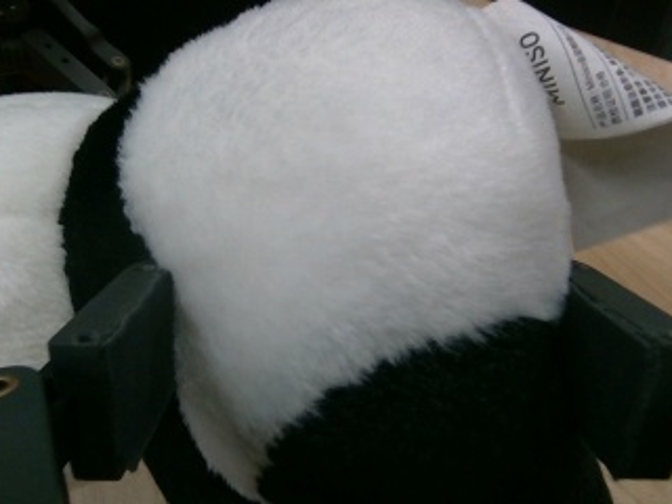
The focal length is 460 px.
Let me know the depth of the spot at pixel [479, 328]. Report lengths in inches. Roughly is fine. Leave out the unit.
3
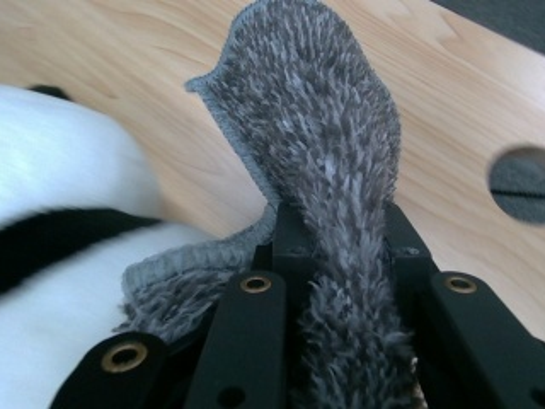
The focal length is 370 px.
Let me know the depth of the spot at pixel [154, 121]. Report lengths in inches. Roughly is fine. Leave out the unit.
10
